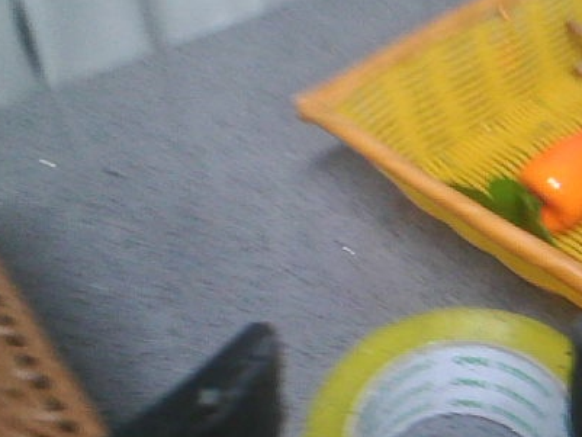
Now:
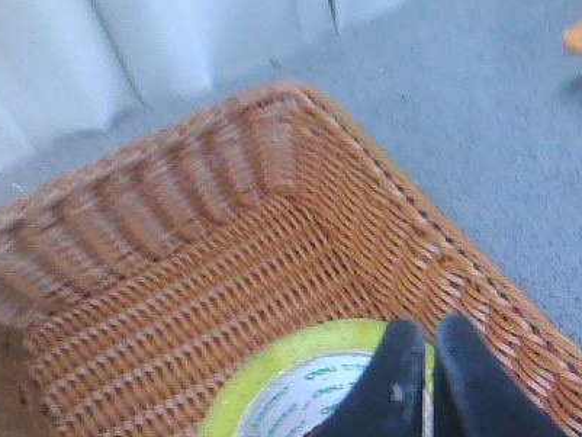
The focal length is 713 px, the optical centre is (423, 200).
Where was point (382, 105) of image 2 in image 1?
[81, 180]
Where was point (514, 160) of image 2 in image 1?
[240, 252]
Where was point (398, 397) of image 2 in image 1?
on the gripper
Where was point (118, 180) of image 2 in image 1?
out of view
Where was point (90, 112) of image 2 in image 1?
out of view
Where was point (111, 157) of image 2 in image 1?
out of view
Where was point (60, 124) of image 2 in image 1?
out of view
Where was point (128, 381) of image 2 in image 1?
out of view
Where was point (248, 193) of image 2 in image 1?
out of view
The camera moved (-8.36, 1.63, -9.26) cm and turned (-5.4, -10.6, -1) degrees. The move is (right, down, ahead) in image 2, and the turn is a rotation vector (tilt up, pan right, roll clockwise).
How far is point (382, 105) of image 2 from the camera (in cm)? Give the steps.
Same point in image 1: (81, 180)
Lens distortion: small
Corrected for the turn = (81, 180) rotated by (5.4, 10.6, 1) degrees = (231, 111)
Shift in x = 231 − 382 = -151 px
Pixels from centre = 231 − 423 = -192 px
Depth = (focal length × move right − pixels from centre × move ahead) ÷ shift = (713 × (-8.36) − (-192) × (-9.26)) ÷ (-151) = (-5960.68 − 1777.92) ÷ (-151) = -7738.6 ÷ (-151) = 51.2 cm
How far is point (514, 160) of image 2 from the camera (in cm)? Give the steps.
Same point in image 1: (240, 252)
Lens distortion: small
Corrected for the turn = (240, 252) rotated by (5.4, 10.6, 1) degrees = (376, 182)
Shift in x = 376 − 514 = -138 px
Pixels from centre = 376 − 423 = -47 px
Depth = (focal length × move right − pixels from centre × move ahead) ÷ shift = (713 × (-8.36) − (-47) × (-9.26)) ÷ (-138) = (-5960.68 − 435.22) ÷ (-138) = -6395.9 ÷ (-138) = 46.3 cm
